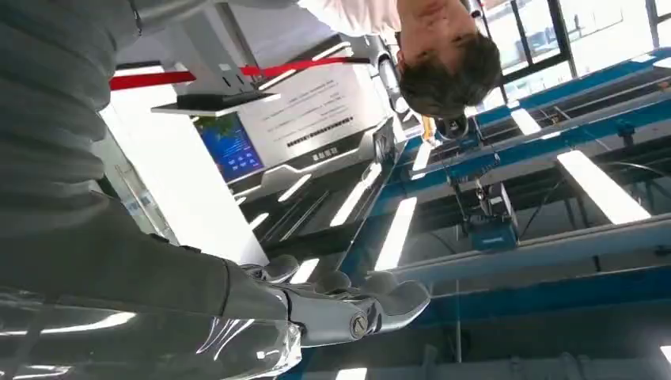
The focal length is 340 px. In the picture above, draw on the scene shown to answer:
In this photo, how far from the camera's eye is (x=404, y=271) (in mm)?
2679

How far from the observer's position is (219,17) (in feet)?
6.230

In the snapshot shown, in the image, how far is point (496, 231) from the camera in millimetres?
2200

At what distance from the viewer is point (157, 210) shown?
324.1 cm

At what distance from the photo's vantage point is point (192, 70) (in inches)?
54.26

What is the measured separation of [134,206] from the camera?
3291 mm

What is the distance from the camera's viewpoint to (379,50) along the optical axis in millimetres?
1947

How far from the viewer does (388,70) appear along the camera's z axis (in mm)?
1967
